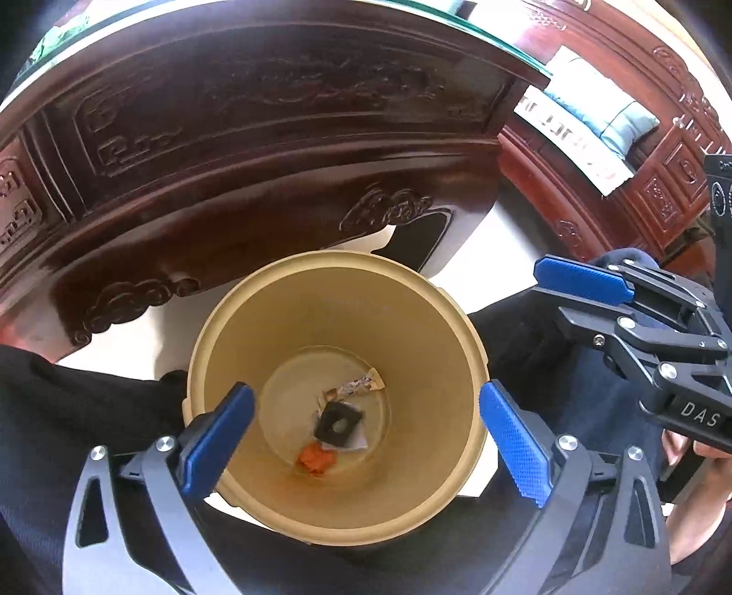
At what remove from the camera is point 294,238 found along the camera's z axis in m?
0.263

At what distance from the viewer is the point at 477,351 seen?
26.6 cm

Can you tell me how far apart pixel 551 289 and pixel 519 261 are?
0.682 metres

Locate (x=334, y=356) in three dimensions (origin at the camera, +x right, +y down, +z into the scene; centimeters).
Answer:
(-5.7, 8.7, 47.2)

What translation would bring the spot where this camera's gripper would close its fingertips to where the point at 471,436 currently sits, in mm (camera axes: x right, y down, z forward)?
(100, 91, 106)

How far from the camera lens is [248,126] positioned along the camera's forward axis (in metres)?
0.157

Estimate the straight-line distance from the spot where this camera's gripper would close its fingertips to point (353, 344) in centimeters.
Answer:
31.6

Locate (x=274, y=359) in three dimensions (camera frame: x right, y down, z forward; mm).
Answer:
(-140, 81, 400)

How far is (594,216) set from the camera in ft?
1.627

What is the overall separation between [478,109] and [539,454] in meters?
0.332

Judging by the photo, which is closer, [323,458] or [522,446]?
[522,446]

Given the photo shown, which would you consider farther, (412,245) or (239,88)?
(412,245)

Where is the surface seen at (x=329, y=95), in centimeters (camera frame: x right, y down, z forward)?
(-2.8, -15.7, 16.6)

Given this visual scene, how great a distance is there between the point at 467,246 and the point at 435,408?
0.478m

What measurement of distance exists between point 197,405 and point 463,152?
0.387 meters

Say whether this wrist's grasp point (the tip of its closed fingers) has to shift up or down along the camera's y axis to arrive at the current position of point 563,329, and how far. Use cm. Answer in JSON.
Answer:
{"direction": "up", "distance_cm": 2.5}

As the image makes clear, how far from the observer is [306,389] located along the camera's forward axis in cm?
45.0

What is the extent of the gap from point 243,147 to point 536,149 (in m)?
0.724

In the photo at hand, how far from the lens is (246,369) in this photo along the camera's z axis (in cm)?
30.3

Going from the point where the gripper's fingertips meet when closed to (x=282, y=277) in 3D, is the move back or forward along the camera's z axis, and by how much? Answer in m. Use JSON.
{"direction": "forward", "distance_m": 0.135}

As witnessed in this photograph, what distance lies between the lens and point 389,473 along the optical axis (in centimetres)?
31.9

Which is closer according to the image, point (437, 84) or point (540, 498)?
point (540, 498)

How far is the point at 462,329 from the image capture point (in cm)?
28.3

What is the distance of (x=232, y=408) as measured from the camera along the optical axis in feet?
0.293

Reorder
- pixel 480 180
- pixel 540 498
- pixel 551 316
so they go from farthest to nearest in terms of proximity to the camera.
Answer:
pixel 480 180
pixel 551 316
pixel 540 498

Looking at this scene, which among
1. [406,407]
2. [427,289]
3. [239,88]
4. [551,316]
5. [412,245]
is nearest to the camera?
[551,316]

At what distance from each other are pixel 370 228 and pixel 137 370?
50.8cm
